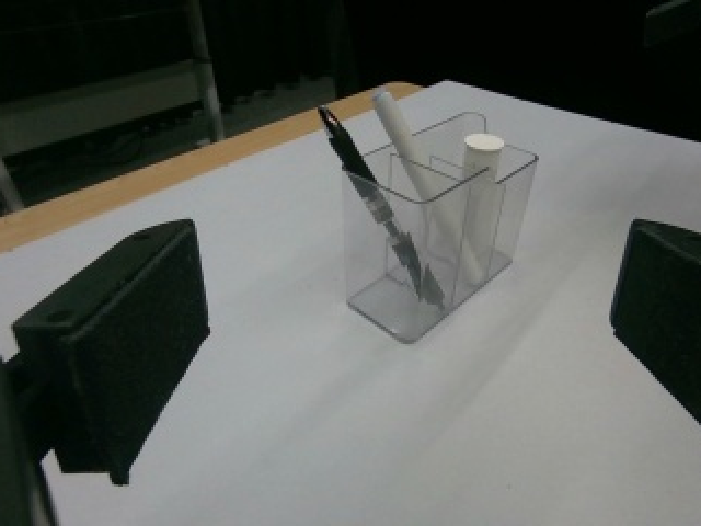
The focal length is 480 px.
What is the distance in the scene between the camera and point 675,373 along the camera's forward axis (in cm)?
8.0

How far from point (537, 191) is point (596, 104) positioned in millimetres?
517

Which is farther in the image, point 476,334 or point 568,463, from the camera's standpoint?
point 476,334

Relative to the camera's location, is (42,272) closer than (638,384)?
No

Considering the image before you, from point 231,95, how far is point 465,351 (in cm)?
246.3

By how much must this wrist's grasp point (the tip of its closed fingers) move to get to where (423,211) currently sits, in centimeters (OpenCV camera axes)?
(2.6, -2.1, 12.8)

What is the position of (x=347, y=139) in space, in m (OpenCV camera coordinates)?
(-0.001, -0.067, 0.258)

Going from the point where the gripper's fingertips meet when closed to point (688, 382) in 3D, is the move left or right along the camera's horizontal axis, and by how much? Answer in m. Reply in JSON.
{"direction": "right", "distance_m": 0.047}

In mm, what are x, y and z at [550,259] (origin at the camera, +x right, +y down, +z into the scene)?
(156, -3, 362)

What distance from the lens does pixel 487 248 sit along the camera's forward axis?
0.31 meters

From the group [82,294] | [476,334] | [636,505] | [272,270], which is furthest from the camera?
[272,270]

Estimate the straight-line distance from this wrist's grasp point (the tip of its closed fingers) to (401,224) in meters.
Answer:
0.14

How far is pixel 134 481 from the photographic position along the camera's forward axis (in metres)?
0.23

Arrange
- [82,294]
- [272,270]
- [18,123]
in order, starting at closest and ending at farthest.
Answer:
[82,294] → [272,270] → [18,123]

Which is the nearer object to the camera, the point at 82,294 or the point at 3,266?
the point at 82,294

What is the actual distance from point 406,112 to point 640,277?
564mm

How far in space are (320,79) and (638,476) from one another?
111.72 inches

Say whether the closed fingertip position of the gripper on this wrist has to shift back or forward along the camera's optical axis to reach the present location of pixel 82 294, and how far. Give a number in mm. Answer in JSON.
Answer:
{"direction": "back", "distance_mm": 40}

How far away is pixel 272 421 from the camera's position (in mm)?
256

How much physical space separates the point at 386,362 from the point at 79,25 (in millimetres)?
2050

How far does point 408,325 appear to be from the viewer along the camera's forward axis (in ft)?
0.94

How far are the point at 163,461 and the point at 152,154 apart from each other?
2.11 m

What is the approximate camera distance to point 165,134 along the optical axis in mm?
2289

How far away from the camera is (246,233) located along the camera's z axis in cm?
40.0

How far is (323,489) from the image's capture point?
22.5 cm

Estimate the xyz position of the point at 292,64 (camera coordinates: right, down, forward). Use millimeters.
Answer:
(-316, -1091, 2630)

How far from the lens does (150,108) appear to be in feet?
5.70
